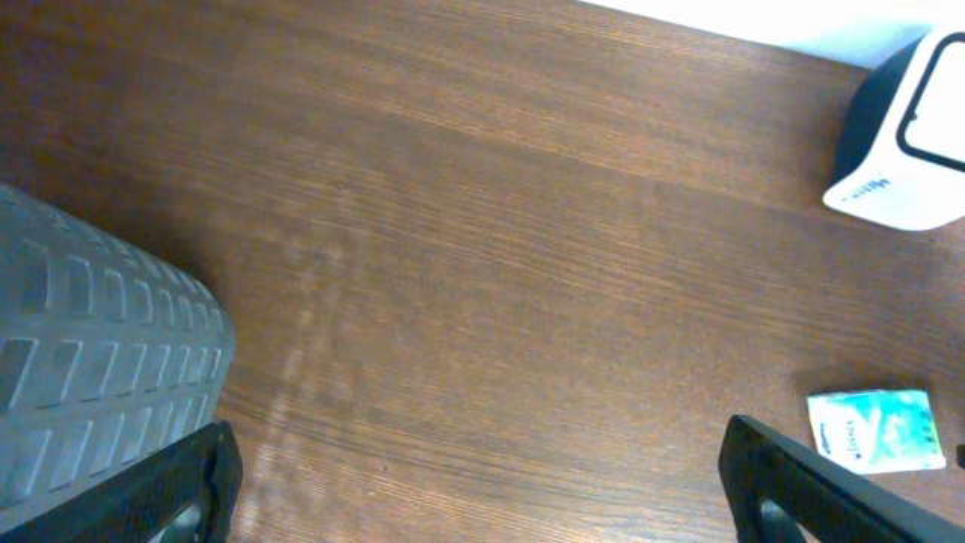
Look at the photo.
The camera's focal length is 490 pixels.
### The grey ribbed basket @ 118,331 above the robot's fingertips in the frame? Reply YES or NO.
YES

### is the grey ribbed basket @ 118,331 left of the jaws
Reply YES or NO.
YES

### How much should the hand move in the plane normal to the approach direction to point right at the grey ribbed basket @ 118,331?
left by 168 millimeters / down by 50 millimeters

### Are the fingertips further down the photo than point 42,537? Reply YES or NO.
NO

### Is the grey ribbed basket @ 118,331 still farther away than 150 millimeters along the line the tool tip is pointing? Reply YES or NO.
NO

